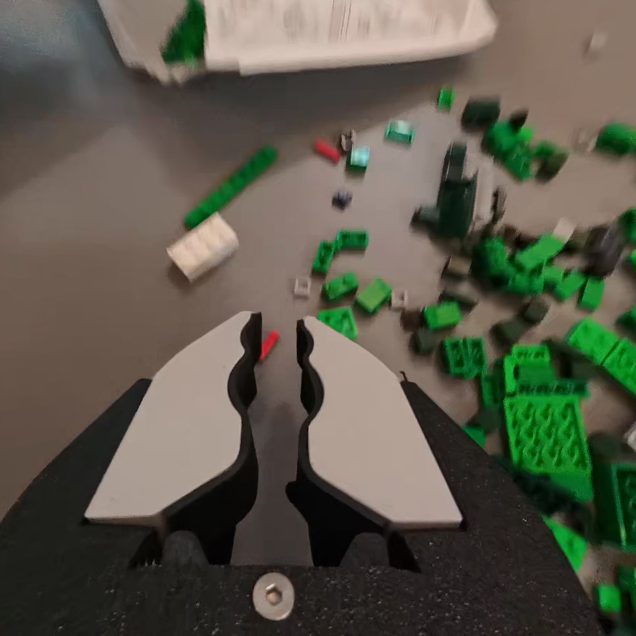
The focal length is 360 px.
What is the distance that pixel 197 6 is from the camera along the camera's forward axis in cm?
20.2

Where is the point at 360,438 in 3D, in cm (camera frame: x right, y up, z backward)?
(0.8, -2.7, -7.8)

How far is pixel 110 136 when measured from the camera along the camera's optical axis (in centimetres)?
20.7

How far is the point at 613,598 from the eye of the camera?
148 mm

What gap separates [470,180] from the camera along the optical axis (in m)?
0.203

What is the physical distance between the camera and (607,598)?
148mm

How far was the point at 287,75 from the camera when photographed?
22.9 centimetres

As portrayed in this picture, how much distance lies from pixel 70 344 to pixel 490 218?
21.9 centimetres

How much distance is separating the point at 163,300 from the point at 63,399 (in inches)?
2.62

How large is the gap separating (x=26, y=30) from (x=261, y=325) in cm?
25.8

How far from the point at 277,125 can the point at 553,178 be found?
153mm

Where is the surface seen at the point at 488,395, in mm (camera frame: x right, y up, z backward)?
(76, -37, -173)

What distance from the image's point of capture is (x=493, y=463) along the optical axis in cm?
7.5

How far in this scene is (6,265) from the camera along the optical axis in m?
0.176

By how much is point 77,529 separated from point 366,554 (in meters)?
0.048

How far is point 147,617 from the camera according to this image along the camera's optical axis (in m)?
0.041

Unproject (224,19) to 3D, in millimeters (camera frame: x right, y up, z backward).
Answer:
(-48, 144, -185)
